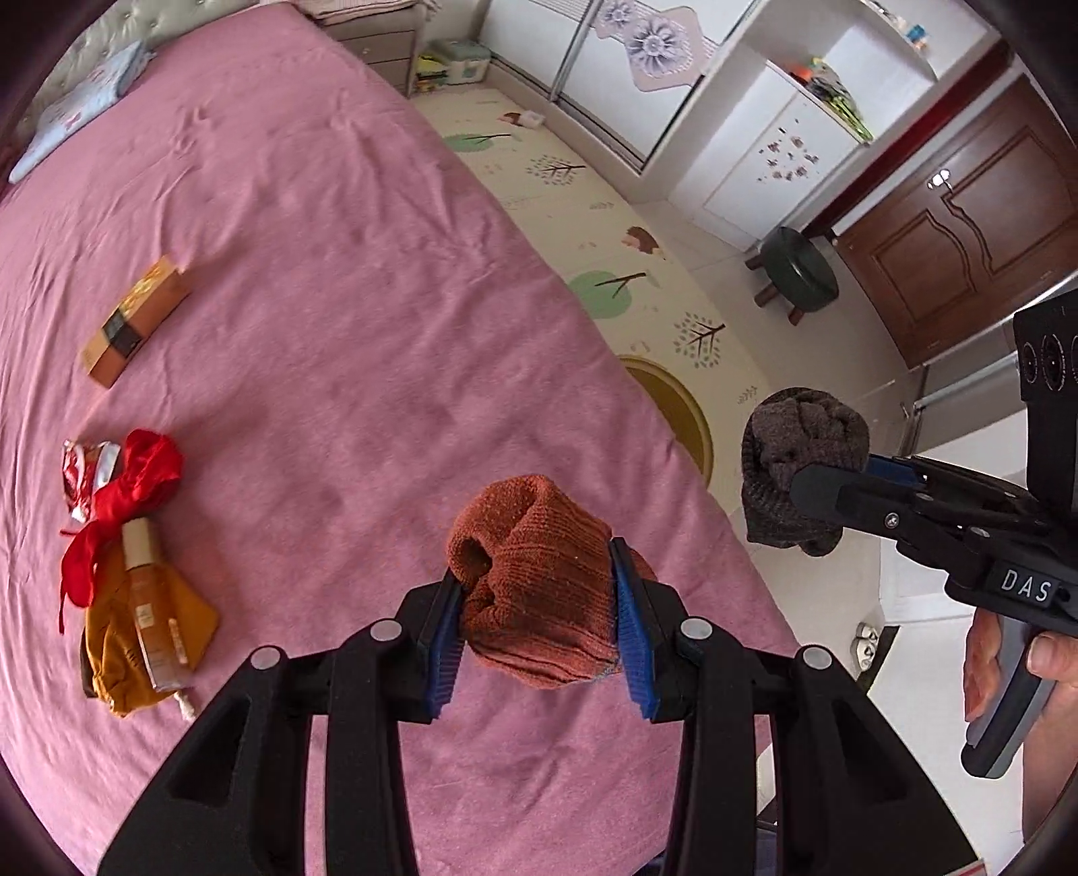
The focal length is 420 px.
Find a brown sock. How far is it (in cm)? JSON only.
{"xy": [529, 558], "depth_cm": 9.3}
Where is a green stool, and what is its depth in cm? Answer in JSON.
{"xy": [799, 275], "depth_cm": 112.0}
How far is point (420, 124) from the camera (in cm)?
40.7
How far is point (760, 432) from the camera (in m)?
0.136
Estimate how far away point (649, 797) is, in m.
0.232
